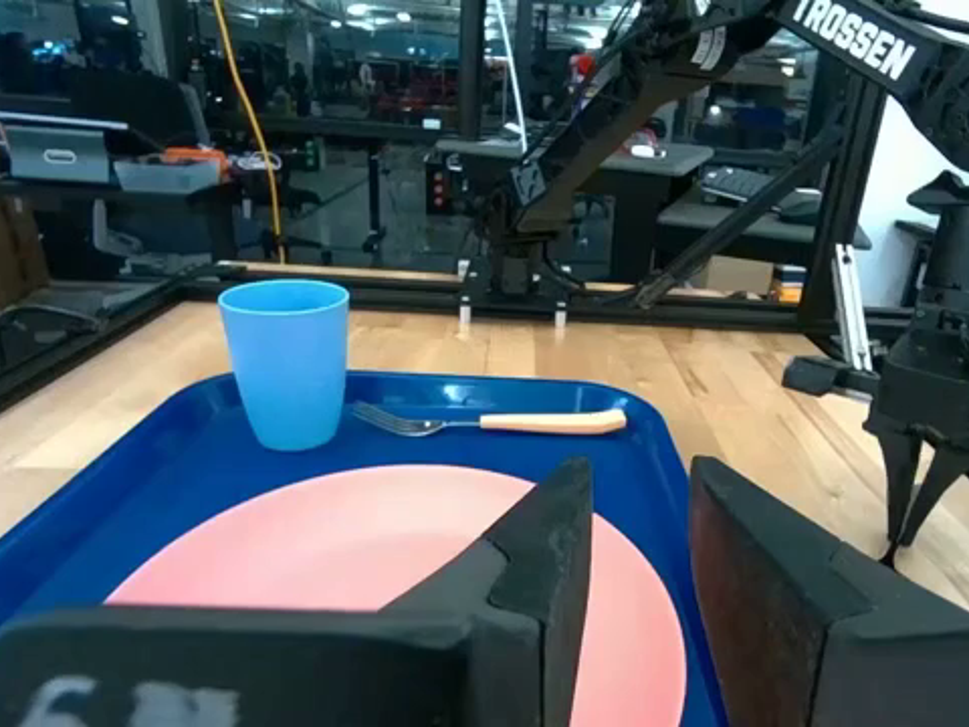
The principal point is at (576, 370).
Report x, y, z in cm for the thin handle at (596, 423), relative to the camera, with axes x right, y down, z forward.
(1.5, 4.1, 50.3)
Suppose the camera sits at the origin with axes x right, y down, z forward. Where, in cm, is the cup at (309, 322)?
(-16.8, -3.0, 41.1)
